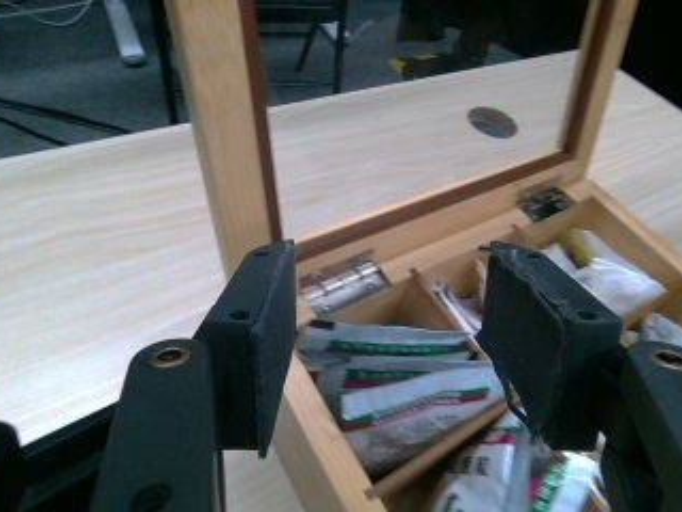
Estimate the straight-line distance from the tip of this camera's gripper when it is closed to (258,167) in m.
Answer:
0.074

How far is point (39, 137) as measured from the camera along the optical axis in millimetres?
1215

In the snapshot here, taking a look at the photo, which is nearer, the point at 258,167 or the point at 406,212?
the point at 258,167

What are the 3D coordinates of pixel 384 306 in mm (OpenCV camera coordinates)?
(21, 23, 217)

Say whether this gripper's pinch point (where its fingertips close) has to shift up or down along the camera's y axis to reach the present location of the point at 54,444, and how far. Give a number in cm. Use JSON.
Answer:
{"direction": "down", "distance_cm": 1.8}

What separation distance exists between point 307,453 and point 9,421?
0.153 meters

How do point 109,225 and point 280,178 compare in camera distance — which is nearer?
point 109,225

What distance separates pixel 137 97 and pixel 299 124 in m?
1.192

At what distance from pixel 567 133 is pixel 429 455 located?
0.197 meters

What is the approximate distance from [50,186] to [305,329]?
235mm

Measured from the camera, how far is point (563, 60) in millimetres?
551

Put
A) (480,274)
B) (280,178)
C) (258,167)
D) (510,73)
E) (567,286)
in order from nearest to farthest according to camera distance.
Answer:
(567,286) → (258,167) → (480,274) → (280,178) → (510,73)

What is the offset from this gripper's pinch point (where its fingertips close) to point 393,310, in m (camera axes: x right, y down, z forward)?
(0.013, 0.019, 0.110)

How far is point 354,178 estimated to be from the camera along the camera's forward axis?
36.2cm

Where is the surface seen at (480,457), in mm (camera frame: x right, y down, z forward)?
(54, 77, 175)

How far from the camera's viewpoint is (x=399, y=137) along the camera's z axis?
40.6 cm

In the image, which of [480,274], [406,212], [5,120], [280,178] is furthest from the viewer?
[5,120]

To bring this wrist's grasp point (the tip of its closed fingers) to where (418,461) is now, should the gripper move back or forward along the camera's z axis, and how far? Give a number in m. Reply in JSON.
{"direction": "forward", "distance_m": 0.048}

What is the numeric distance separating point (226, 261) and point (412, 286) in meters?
0.087

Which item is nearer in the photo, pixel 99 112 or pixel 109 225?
pixel 109 225

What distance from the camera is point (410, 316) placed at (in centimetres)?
22.0

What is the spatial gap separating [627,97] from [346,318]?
494mm

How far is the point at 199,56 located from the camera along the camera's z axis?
0.447 feet

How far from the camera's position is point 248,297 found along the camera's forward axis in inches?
3.24

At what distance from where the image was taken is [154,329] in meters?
0.260

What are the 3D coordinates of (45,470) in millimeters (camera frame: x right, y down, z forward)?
(-39, 28, 61)

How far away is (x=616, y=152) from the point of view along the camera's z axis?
1.443 ft
